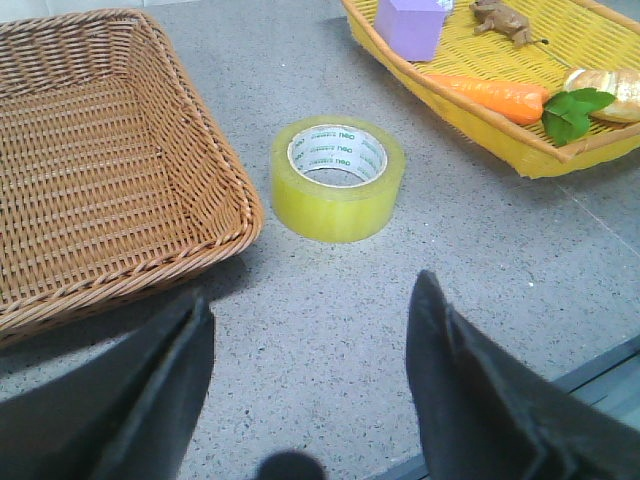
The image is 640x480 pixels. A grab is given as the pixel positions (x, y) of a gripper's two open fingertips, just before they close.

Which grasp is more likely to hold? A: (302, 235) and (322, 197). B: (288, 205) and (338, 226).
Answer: A

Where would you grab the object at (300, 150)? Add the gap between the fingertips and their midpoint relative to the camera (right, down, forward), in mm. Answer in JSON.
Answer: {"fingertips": [[250, 163], [316, 176]], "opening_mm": 59, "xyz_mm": [-32, -41, 423]}

